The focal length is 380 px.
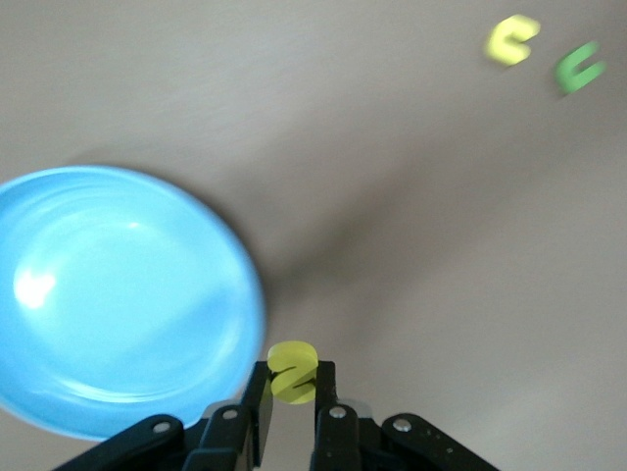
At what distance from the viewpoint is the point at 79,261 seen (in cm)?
25.1

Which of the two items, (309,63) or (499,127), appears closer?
(309,63)

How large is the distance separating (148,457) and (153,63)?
21.6 cm

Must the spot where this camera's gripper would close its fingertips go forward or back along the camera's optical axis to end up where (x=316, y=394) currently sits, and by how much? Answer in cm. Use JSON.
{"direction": "back", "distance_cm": 3.2}

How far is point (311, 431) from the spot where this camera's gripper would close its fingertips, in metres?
0.175

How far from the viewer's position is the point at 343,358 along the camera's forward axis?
29.6cm

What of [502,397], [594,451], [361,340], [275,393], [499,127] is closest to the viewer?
[275,393]

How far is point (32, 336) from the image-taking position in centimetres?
26.0

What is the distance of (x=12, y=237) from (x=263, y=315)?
17.0 centimetres

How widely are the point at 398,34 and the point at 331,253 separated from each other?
0.486 ft

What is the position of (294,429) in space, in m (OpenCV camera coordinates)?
(-0.018, 0.155, 0.310)

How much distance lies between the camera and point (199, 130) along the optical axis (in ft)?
0.790

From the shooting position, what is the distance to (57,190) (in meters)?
0.229

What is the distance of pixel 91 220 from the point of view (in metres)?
0.243

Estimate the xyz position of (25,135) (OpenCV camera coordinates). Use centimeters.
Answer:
(-18.0, -6.4, 23.3)

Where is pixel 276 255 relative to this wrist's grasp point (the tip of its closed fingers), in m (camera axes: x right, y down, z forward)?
(-0.018, -0.051, 0.104)

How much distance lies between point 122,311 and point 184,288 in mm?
47

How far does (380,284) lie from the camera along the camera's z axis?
282 mm

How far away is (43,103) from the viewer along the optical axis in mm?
229

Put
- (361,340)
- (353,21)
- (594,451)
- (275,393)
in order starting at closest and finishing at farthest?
(275,393) → (353,21) → (361,340) → (594,451)

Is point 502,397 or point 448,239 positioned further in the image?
point 502,397

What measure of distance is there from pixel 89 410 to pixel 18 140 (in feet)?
0.625

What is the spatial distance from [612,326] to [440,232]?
17.7 cm

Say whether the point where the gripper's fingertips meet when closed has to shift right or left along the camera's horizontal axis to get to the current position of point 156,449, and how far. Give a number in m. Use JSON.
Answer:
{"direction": "left", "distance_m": 0.033}

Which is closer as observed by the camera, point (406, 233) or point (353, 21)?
point (353, 21)

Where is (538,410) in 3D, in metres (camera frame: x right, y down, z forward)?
(0.194, 0.149, 0.329)

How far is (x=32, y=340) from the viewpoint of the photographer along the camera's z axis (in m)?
0.260
